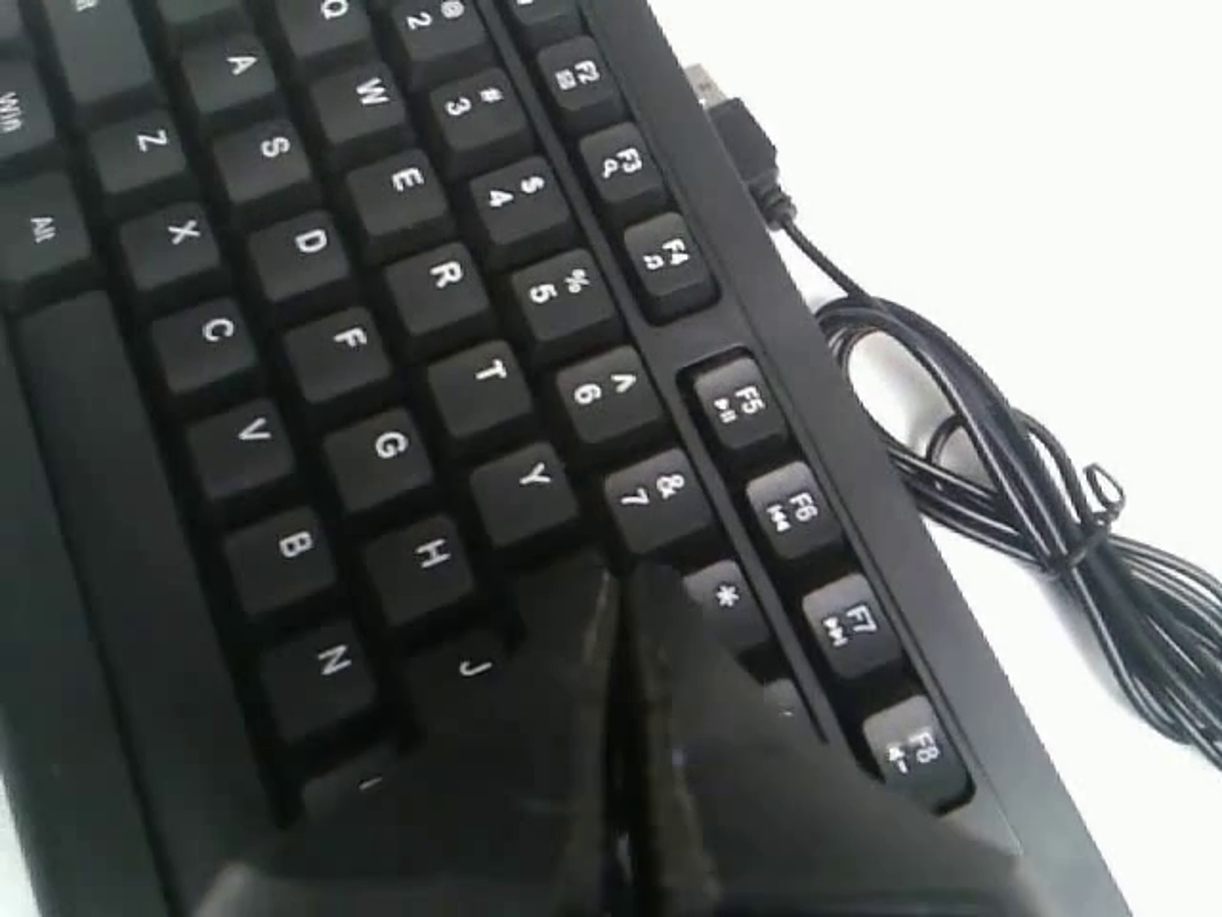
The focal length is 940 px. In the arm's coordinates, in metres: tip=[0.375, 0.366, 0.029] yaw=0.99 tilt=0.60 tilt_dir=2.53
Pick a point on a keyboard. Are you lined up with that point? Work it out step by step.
Keyboard: pixel (344, 344)
Going straight down, the gripper lands at: (614, 681)
Offset right in the picture ≈ -0.045 m
Offset up in the picture ≈ 0.052 m
Picture right, in the arm's axes = (cos(yaw), sin(yaw)) = (cos(0.99), sin(0.99)) = (0.549, 0.836)
Picture up, in the arm's axes = (-sin(yaw), cos(yaw)) = (-0.836, 0.549)
Move = offset right * picture right + offset up * picture up = -0.045 * (0.549, 0.836) + 0.052 * (-0.836, 0.549) = (-0.068, -0.009) m
Target = tip + move = (0.375, 0.366) + (-0.068, -0.009) = (0.307, 0.357) m
Distance to move = sqrt((-0.068)^2 + (-0.009)^2) = 0.069 m
Lined up (within 0.02 m)? 0.069 >= 0.02, so no
